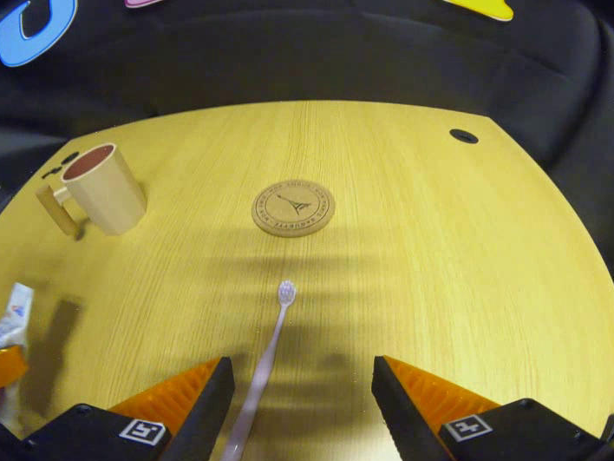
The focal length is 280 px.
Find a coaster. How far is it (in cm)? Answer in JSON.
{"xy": [294, 204], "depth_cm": 30.7}
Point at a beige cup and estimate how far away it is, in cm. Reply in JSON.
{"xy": [98, 178], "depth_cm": 22.8}
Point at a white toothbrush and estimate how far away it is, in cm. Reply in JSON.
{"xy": [286, 291], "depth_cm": 23.9}
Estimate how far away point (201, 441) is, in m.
0.079
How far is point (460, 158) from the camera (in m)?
0.354
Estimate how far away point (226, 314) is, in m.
0.227
